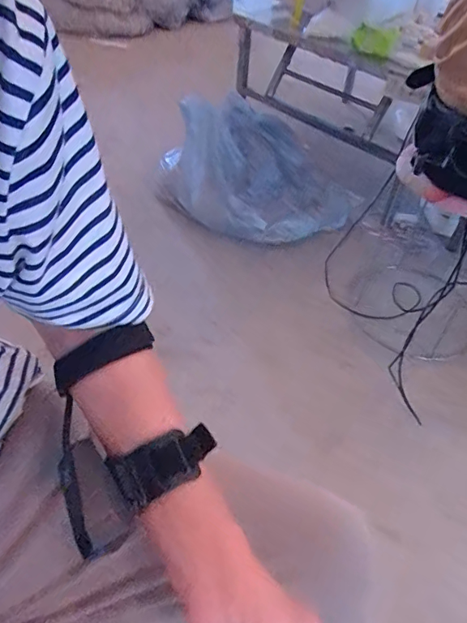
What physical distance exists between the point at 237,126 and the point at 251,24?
1.546ft

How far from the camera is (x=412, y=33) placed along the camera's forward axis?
4.821ft

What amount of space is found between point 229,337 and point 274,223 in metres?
0.41

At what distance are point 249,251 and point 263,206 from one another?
14.2cm

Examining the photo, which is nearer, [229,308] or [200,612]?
[200,612]

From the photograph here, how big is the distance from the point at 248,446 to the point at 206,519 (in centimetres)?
71.4

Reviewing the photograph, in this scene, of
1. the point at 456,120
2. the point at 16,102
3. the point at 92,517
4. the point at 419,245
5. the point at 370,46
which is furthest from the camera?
the point at 419,245

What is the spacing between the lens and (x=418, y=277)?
1352mm

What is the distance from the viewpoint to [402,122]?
5.793 ft

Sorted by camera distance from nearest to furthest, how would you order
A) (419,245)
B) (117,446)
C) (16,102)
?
(16,102)
(117,446)
(419,245)

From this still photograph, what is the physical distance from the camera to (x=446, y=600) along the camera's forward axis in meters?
0.81

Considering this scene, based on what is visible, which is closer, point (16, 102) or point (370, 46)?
point (16, 102)

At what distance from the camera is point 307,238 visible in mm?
1404

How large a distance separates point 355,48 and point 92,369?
1376 millimetres

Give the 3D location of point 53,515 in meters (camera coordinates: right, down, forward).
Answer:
(-0.147, 0.166, 0.381)

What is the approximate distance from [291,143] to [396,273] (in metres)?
0.56

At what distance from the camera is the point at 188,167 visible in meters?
1.39

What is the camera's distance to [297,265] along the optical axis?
1.35m

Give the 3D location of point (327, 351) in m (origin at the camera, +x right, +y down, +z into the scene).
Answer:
(0.243, 0.104, 1.215)

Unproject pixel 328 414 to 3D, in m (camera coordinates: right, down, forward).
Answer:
(0.214, 0.232, 1.051)

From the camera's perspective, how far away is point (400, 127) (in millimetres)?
1795

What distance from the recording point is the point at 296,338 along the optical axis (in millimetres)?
1232

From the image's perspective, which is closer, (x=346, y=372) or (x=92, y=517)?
(x=92, y=517)
